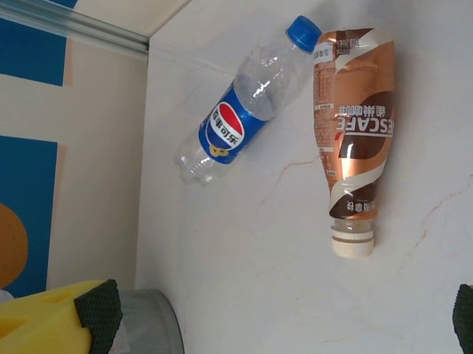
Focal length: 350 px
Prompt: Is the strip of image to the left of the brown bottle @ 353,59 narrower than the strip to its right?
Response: no

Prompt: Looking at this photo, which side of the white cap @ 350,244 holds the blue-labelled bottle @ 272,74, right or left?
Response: left

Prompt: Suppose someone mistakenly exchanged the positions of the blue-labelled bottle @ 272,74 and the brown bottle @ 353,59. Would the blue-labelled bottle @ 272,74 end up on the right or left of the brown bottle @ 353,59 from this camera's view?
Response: right

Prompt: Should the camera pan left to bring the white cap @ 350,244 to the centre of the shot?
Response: no

